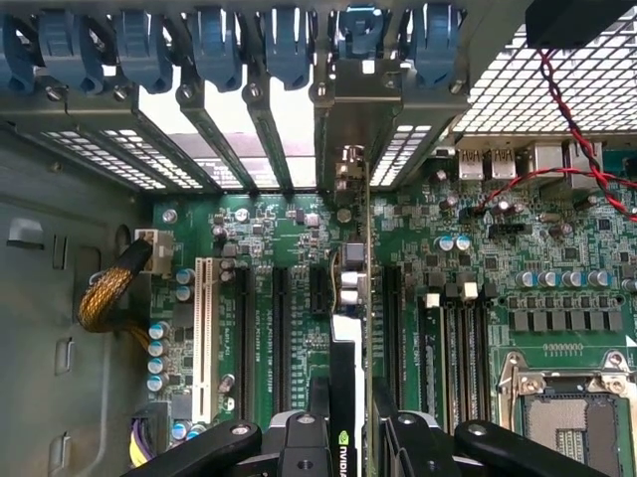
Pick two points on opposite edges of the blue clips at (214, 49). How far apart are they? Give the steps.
Physical span ≈ 1.2 cm
Opposite edges: (194, 53), (237, 46)
Apparent span = √((237 - 194)² + (53 - 46)²) = 44 px
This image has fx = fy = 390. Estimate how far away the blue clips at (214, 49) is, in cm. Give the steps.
Distance = focal length · physical span / apparent span = 390 · 1.2 / 44 = 10.6 cm
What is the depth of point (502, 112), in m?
0.170
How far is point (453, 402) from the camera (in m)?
0.213
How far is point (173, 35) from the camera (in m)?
0.110
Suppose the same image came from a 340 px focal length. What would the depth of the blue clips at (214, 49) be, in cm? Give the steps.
Distance = focal length · physical span / apparent span = 340 · 1.2 / 44 = 9.3 cm
